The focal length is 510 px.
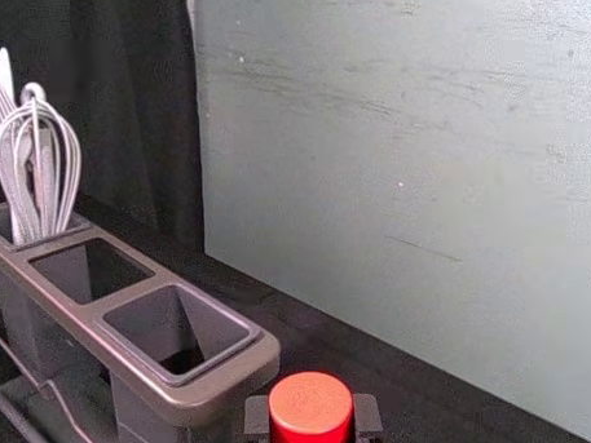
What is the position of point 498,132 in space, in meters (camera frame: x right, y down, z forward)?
(0.257, -0.113, 0.655)

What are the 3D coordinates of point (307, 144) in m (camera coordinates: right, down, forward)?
(0.018, -0.127, 0.841)

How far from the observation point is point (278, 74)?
2.721 feet

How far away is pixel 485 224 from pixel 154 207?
62.4 centimetres

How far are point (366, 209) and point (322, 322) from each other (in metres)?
0.327

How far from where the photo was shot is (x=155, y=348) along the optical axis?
0.855ft

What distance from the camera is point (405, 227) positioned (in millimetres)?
782

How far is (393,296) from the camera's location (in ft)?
2.745

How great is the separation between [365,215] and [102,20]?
0.542m

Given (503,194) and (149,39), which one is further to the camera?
(149,39)

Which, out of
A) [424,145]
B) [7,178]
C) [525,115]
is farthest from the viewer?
[424,145]

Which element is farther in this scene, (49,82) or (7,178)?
(49,82)

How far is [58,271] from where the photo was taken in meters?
0.292

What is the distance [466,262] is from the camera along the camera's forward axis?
74.0 centimetres

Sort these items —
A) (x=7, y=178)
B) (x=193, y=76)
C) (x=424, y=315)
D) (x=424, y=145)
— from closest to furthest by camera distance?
(x=7, y=178) → (x=424, y=145) → (x=424, y=315) → (x=193, y=76)

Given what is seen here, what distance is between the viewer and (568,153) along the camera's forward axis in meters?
0.615

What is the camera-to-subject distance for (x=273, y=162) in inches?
35.30

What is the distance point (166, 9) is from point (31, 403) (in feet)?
2.291

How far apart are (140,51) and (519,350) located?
0.777 meters

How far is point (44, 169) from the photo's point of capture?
0.972 feet

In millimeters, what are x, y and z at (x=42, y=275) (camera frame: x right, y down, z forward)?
(-135, 29, 266)

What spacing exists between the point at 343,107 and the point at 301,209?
7.89 inches

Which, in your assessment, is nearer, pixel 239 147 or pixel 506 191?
pixel 506 191
